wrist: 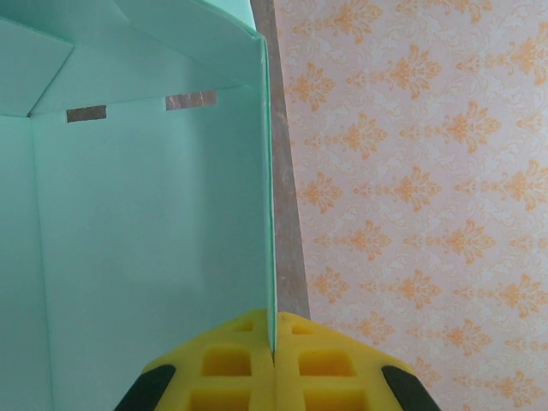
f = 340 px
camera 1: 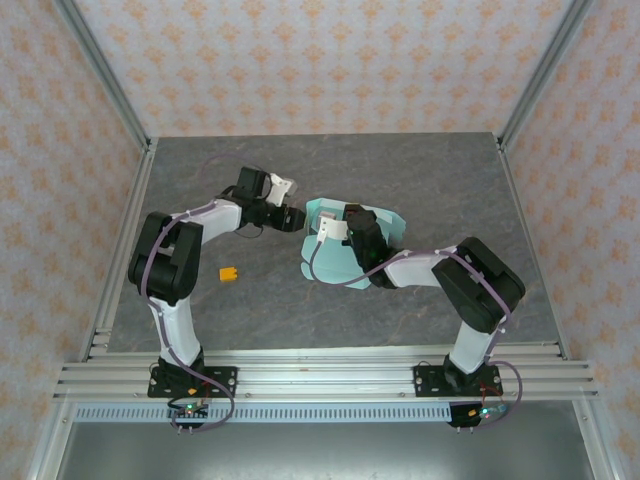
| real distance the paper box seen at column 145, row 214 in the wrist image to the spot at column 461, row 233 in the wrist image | 423 millimeters |
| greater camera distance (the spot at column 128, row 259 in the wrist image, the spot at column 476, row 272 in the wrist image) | the spot at column 476, row 272 in the wrist image |
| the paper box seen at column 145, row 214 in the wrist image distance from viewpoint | 113 millimeters |
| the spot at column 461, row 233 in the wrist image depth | 427 millimeters |
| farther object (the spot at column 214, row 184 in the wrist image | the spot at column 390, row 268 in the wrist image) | the spot at column 390, row 268 in the wrist image |
